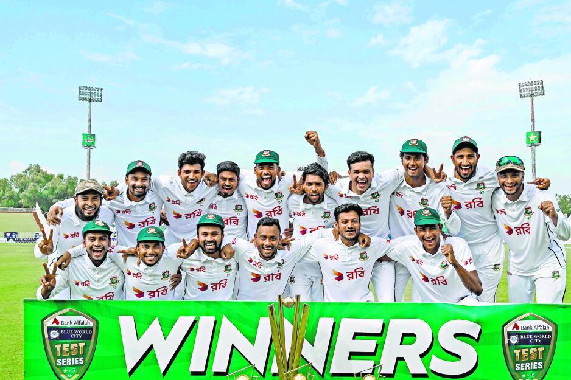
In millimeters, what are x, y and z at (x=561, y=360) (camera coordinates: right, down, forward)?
(2732, 1688, 4875)

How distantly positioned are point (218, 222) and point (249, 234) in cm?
129

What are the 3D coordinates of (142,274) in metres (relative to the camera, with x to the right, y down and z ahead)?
(-1.65, 0.98, 5.90)

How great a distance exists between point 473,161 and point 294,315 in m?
3.17

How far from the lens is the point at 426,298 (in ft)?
19.5

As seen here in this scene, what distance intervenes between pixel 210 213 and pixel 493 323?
155 inches

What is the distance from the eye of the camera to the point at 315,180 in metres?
6.30

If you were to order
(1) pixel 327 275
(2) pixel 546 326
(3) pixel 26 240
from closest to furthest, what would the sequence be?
(2) pixel 546 326
(1) pixel 327 275
(3) pixel 26 240

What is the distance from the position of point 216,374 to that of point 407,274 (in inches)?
109

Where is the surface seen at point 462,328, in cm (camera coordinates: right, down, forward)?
(177, 138, 494)

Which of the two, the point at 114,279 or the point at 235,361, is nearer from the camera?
the point at 235,361

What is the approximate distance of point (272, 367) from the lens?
16.5 ft

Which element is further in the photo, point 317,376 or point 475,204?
point 475,204

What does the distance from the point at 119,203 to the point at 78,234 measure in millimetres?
852

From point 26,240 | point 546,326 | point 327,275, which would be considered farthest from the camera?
point 26,240

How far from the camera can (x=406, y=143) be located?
6409mm

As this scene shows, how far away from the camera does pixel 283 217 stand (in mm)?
6856

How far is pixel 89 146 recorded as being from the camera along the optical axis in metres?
41.6

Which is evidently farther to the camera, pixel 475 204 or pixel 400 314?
pixel 475 204

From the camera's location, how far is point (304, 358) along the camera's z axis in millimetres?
4996

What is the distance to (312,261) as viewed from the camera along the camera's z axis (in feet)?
20.3

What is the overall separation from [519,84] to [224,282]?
44.1m

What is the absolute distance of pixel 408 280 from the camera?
6523mm
